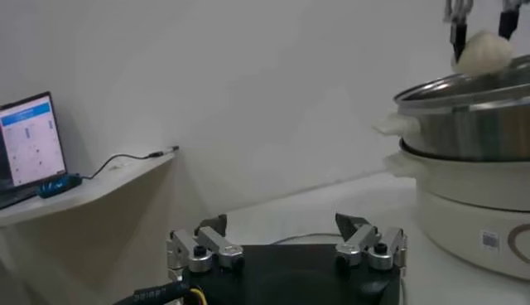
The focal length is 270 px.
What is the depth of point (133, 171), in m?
0.583
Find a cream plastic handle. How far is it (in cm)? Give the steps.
Pixel: (400, 125)
Endpoints: (377, 123), (419, 126)
Size in the image = √((419 − 377)² + (126 − 123)²) = 42 px
Physical size ≈ 5.5 cm
Depth = focal length × physical size / size in the image = 270 × 5.5 / 42 = 35.4 cm
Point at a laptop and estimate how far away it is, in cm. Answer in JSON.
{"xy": [31, 157], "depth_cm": 75.5}
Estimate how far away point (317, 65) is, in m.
0.686
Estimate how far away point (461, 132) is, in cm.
28.6
